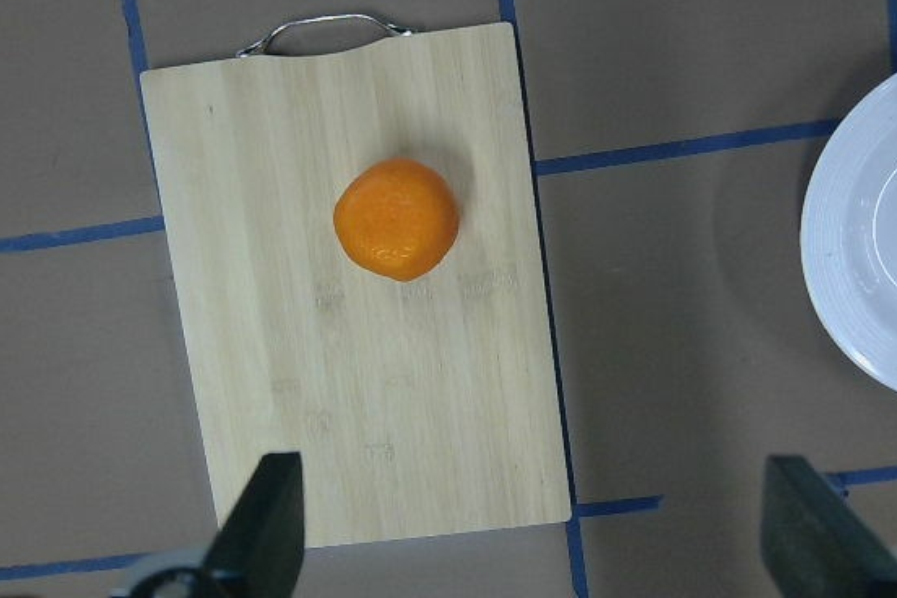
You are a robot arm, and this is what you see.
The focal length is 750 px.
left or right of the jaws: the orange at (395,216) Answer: left
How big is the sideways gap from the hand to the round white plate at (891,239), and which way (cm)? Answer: right: 26.2 cm
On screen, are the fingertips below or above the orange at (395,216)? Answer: below
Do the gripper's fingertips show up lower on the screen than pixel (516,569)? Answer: no
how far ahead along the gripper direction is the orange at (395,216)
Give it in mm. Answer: 273 mm
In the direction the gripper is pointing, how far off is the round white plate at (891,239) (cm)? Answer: 32.7 cm
